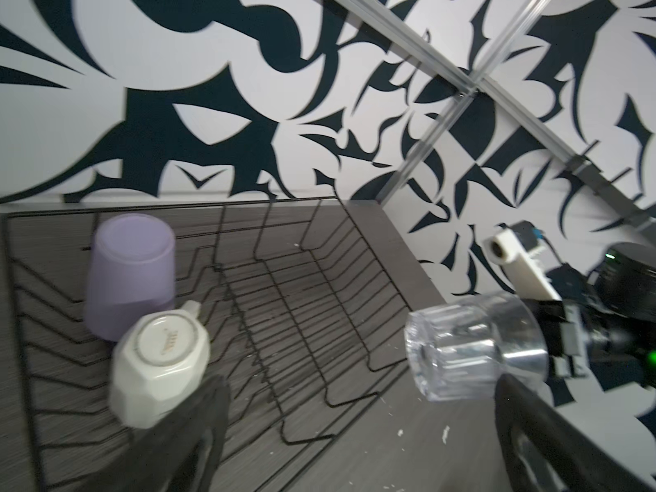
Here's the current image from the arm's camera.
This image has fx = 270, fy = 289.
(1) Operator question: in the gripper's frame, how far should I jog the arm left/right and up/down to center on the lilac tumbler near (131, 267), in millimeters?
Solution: 201 millimetres left / 46 millimetres down
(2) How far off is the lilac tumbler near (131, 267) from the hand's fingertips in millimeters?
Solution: about 252 millimetres
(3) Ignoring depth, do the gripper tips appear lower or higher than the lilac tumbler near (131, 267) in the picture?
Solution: lower
